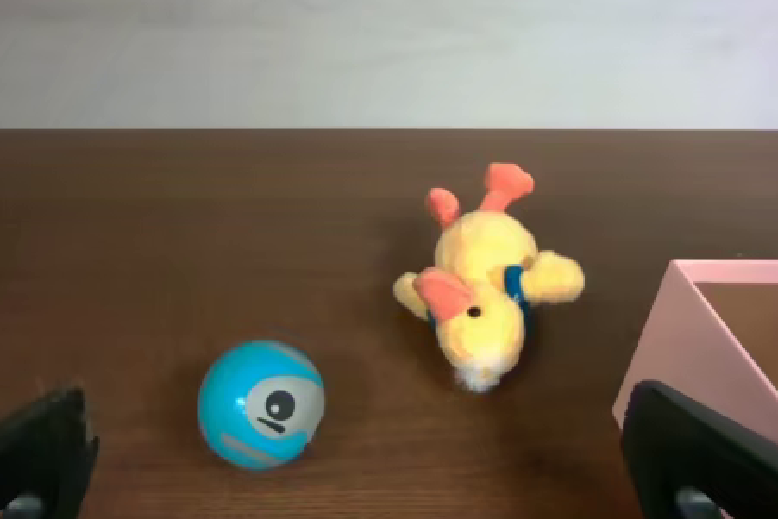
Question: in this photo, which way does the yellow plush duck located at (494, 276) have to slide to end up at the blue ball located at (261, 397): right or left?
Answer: left

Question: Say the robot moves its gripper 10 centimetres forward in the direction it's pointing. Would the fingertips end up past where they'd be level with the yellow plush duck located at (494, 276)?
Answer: No.

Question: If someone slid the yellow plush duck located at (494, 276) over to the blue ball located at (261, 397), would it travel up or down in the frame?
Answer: down

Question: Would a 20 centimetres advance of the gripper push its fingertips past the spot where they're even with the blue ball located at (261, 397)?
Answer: Yes.

